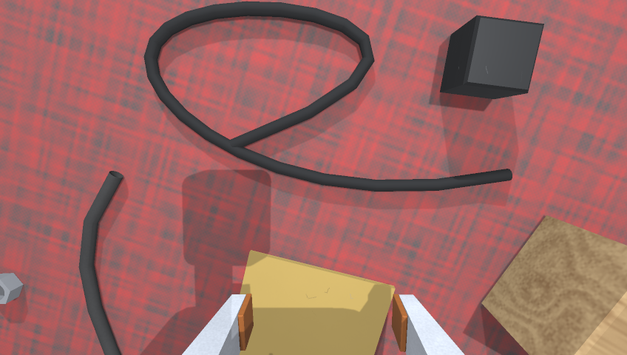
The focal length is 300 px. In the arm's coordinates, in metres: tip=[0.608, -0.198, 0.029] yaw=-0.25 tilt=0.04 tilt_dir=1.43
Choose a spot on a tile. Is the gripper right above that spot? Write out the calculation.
Tile: pixel (312, 309)
Where the gripper would land: (322, 286)
Gap right in the image ≈ -0.004 m
Gap up in the image ≈ -0.012 m
Image right, in the arm's axes = (cos(yaw), sin(yaw)) = (cos(-0.25), sin(-0.25)) = (0.969, -0.247)
Image up, in the arm's axes = (-sin(yaw), cos(yaw)) = (0.247, 0.969)
Move = gap right · image right + gap up · image up = -0.004 · (0.969, -0.247) + (-0.012) · (0.247, 0.969) = (-0.007, -0.011) m
Goal = tip + move = (0.608, -0.198) + (-0.007, -0.011) = (0.601, -0.209) m
Length of the move = √((-0.007)² + (-0.011)²) = 0.013 m
Lined up (within 0.02 m)? 0.013 < 0.02, so yes
